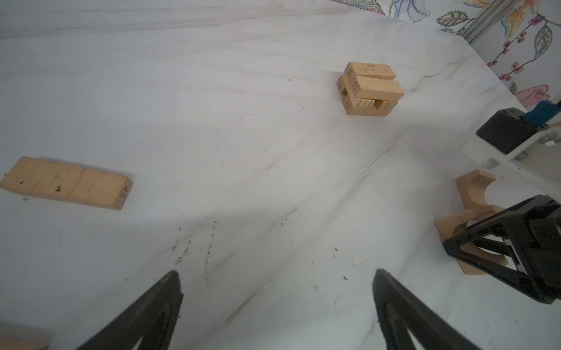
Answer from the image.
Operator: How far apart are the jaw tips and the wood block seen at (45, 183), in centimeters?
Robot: 18.8 cm
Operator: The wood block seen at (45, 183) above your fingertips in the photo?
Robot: yes
